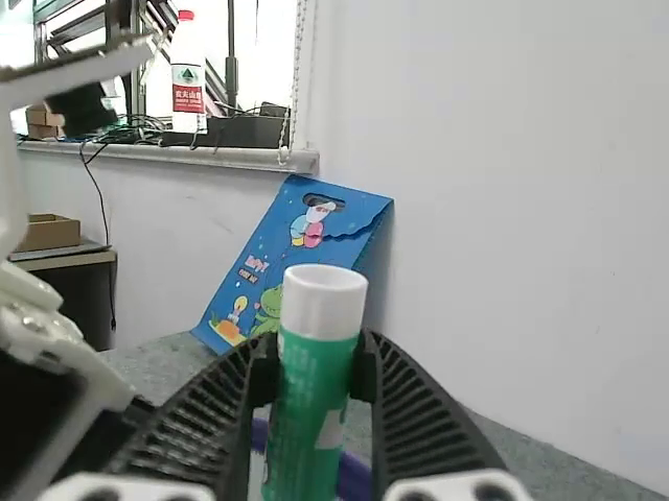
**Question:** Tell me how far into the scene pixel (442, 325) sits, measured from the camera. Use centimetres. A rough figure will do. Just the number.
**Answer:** 53

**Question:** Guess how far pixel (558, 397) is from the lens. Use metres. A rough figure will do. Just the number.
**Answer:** 0.45

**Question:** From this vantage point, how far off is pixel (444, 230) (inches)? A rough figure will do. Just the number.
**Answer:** 20

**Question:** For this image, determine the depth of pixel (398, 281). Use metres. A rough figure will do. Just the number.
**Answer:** 0.56

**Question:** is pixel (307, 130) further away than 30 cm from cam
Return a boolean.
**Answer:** true

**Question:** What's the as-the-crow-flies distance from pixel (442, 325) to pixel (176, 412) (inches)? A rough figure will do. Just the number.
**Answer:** 18

